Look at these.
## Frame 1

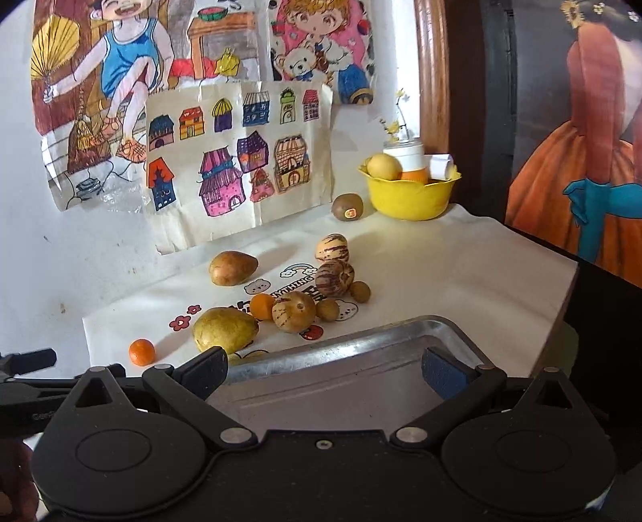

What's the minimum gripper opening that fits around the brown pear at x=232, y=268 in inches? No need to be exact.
2 inches.
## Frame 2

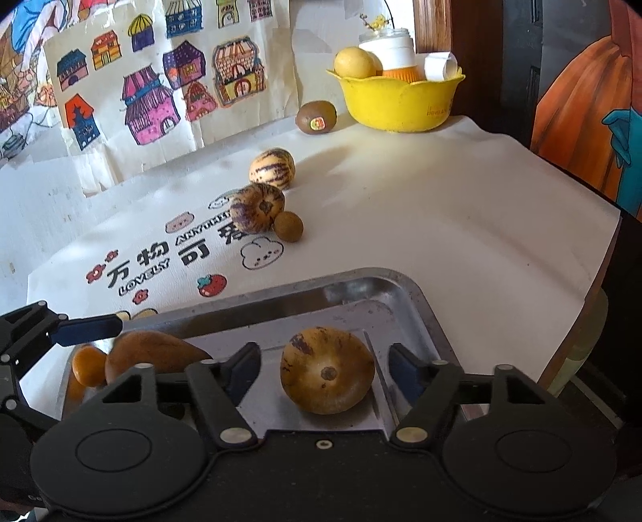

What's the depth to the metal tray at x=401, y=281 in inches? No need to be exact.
8 inches.
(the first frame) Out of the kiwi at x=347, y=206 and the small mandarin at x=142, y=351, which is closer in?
The small mandarin.
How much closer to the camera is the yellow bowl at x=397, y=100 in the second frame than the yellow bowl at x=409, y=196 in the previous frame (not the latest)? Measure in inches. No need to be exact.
7 inches.
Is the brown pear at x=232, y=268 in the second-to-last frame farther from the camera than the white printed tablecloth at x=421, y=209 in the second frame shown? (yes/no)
Yes.
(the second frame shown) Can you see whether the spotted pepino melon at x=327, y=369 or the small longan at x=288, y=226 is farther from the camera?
The small longan.
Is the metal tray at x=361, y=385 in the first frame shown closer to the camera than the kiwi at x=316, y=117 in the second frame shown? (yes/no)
Yes.
